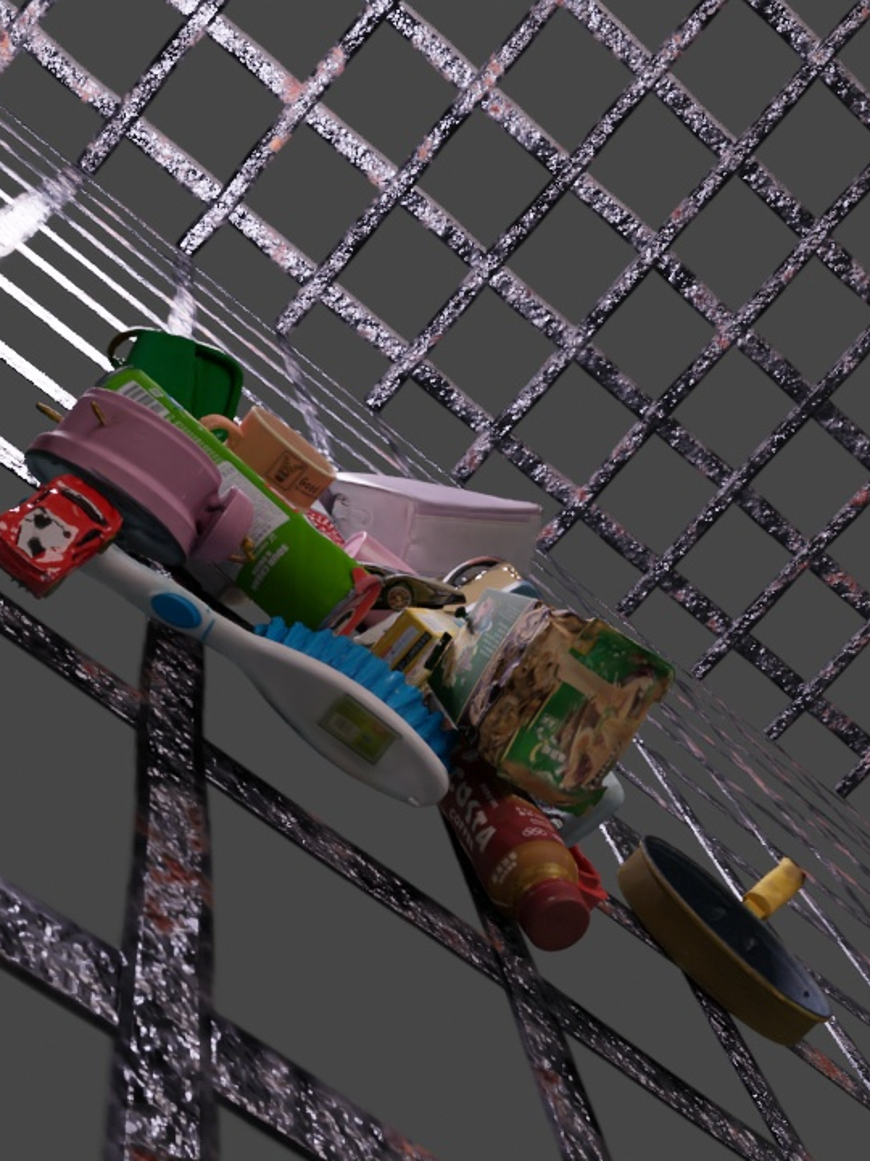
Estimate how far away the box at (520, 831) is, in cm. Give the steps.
Edges: (451, 776), (606, 899)
Actual size across the view ≈ 14.3 cm
Size in the image = √((606 − 451)² + (899 − 776)²) = 198 px
Focal length ≈ 1480 px
Depth = focal length × actual size / size in the image = 1480 × 14.3 / 198 = 106.9 cm
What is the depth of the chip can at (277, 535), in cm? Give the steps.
Edges: (104, 377), (368, 612)
Actual size across the view ≈ 24.2 cm
Size in the image = √((368 − 104)² + (612 − 377)²) = 353 px
Depth = focal length × actual size / size in the image = 1480 × 24.2 / 353 = 101.5 cm
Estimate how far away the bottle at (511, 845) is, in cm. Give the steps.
Edges: (455, 770), (582, 937)
Actual size across the view ≈ 13.3 cm
Size in the image = √((582 − 455)² + (937 − 770)²) = 210 px
Depth = focal length × actual size / size in the image = 1480 × 13.3 / 210 = 93.7 cm
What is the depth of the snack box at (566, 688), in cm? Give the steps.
Edges: (456, 635), (627, 749)
Actual size across the view ≈ 13.5 cm
Size in the image = √((627 − 456)² + (749 − 635)²) = 206 px
Depth = focal length × actual size / size in the image = 1480 × 13.5 / 206 = 97.0 cm
